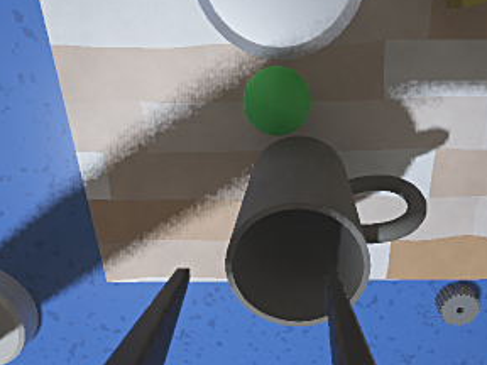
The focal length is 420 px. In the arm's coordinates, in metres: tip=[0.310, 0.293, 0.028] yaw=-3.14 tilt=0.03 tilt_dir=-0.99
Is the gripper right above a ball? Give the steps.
Ball: at (276, 100)
Where the gripper would land: (268, 208)
Error right in the picture ~ 0.000 m
Error up in the picture ~ 0.033 m
Picture right, in the arm's axes = (cos(yaw), sin(yaw)) = (cos(-3.14), sin(-3.14)) = (-1.000, -0.002)
Picture up, in the arm's axes = (-sin(yaw), cos(yaw)) = (0.002, -1.000)
Move = error right * picture right + error up * picture up = 0.000 * (-1.000, -0.002) + 0.033 * (0.002, -1.000) = (0.000, -0.033) m
Goal = tip + move = (0.310, 0.293) + (0.000, -0.033) = (0.310, 0.260) m
Distance to move = sqrt(0.000**2 + (-0.033)**2) = 0.033 m
Lined up (within 0.02 m)? 0.033 >= 0.02, so no
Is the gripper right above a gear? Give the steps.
Gear: at (457, 305)
Where the gripper would land: (268, 208)
Error right in the picture ~ 0.134 m
Error up in the picture ~ -0.119 m
Picture right, in the arm's axes = (cos(yaw), sin(yaw)) = (cos(-3.14), sin(-3.14)) = (-1.000, -0.002)
Picture up, in the arm's axes = (-sin(yaw), cos(yaw)) = (0.002, -1.000)
Move = error right * picture right + error up * picture up = 0.134 * (-1.000, -0.002) + (-0.119) * (0.002, -1.000) = (-0.134, 0.119) m
Goal = tip + move = (0.310, 0.293) + (-0.134, 0.119) = (0.176, 0.412) m
Distance to move = sqrt((-0.134)**2 + 0.119**2) = 0.179 m
Lined up (within 0.02 m)? 0.179 >= 0.02, so no
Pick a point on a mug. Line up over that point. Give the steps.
Mug: at (308, 239)
Where the gripper would land: (268, 208)
Error right in the picture ~ 0.021 m
Error up in the picture ~ -0.059 m
Picture right, in the arm's axes = (cos(yaw), sin(yaw)) = (cos(-3.14), sin(-3.14)) = (-1.000, -0.002)
Picture up, in the arm's axes = (-sin(yaw), cos(yaw)) = (0.002, -1.000)
Move = error right * picture right + error up * picture up = 0.021 * (-1.000, -0.002) + (-0.059) * (0.002, -1.000) = (-0.021, 0.059) m
Goal = tip + move = (0.310, 0.293) + (-0.021, 0.059) = (0.289, 0.352) m
Distance to move = sqrt((-0.021)**2 + 0.059**2) = 0.063 m
Already lined up (within 0.02 m)? 0.063 >= 0.02, so no
